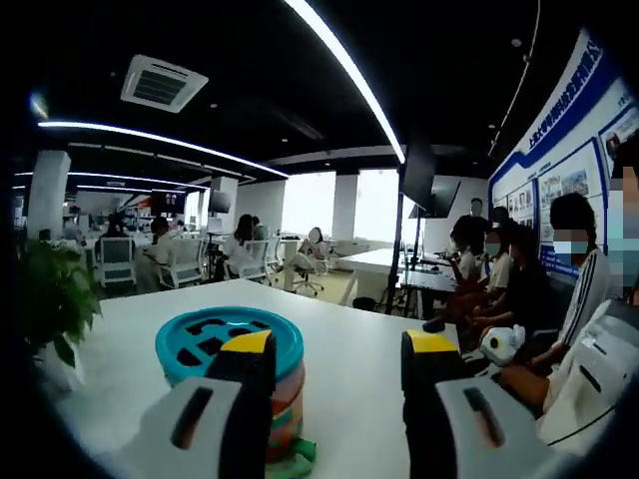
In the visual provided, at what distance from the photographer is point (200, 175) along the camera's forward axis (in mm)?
5373

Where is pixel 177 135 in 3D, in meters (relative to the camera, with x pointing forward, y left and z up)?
(2.738, 2.967, 2.027)

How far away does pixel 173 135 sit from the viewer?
8.754ft

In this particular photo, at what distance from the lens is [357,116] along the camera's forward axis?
2855 millimetres

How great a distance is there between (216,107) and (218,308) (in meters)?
2.921

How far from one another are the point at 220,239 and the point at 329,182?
3144 mm

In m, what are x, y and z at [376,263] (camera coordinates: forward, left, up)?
(2.224, -0.459, -0.231)

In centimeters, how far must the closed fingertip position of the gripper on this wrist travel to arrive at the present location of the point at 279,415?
16.3

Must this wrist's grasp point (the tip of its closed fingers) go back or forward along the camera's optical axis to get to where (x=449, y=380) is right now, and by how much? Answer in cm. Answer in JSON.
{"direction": "back", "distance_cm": 6.8}

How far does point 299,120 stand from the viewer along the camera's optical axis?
3015 millimetres

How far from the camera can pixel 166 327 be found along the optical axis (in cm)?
19.6

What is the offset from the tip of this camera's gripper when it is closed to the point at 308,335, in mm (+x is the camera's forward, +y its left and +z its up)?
(494, 81, -246)

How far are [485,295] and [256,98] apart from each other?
3.574 meters

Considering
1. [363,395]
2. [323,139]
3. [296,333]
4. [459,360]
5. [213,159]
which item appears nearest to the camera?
[459,360]

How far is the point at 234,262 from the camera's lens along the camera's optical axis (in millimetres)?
2473

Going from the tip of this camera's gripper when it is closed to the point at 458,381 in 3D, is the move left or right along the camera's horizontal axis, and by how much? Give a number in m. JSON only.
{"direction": "right", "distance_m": 0.048}

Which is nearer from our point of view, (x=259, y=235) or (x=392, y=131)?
(x=392, y=131)

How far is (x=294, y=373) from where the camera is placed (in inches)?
7.63

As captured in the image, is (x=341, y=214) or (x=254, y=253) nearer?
(x=254, y=253)

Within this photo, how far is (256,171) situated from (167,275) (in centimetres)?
453.3

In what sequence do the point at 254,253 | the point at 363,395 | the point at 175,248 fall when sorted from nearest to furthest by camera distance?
the point at 363,395 → the point at 175,248 → the point at 254,253

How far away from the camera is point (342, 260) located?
239.3cm

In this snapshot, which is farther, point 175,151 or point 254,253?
point 175,151

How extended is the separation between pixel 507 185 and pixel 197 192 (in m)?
7.615

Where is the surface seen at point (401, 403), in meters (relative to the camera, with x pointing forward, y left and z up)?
(0.323, -0.140, -0.334)

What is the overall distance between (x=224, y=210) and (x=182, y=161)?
259.1 centimetres

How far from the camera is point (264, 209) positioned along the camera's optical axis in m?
5.889
